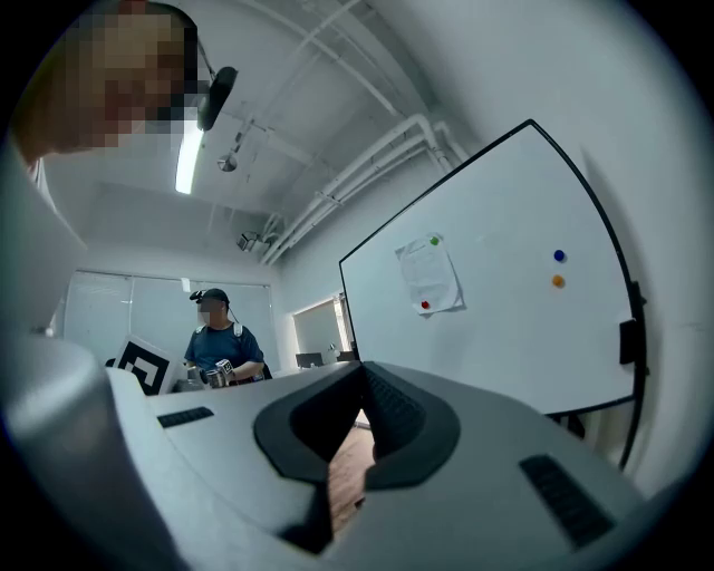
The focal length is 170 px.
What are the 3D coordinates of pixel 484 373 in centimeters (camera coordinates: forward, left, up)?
(43.7, -40.6, -29.2)

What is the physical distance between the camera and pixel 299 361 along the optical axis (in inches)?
103.64

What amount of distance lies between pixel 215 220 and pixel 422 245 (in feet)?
12.090

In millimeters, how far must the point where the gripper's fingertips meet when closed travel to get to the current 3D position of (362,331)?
860

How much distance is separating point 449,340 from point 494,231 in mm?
398

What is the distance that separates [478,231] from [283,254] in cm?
361.8

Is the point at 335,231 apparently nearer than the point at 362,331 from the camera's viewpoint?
No

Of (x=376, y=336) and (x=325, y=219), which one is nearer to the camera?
(x=376, y=336)

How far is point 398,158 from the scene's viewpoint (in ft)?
5.071

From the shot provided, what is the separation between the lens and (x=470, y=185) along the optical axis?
1.553 feet

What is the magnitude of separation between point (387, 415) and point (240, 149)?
291.1cm

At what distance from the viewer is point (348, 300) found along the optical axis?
1.041 m

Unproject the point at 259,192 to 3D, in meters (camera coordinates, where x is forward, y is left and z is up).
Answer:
(2.402, 1.693, 1.537)

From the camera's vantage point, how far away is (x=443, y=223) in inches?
22.27

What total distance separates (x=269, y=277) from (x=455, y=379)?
3.376 meters

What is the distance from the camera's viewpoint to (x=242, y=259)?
279.3cm

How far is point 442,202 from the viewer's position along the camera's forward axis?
56.2 cm

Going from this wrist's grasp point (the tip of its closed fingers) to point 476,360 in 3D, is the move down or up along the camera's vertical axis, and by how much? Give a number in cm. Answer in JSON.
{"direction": "down", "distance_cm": 20.3}

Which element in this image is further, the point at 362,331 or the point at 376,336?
the point at 362,331

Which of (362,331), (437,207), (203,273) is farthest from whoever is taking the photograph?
(203,273)

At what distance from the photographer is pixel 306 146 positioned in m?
1.835

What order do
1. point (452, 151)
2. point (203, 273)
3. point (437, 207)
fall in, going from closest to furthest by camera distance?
1. point (437, 207)
2. point (452, 151)
3. point (203, 273)

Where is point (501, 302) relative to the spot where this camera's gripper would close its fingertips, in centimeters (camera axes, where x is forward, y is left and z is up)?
(31.1, -43.2, -0.5)

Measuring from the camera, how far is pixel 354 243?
2.066 metres

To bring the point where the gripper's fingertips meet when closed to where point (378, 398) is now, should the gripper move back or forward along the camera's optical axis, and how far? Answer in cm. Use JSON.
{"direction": "back", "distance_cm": 2.3}

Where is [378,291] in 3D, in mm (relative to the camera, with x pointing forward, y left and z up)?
(834, -95, -41)

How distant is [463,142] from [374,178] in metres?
1.016
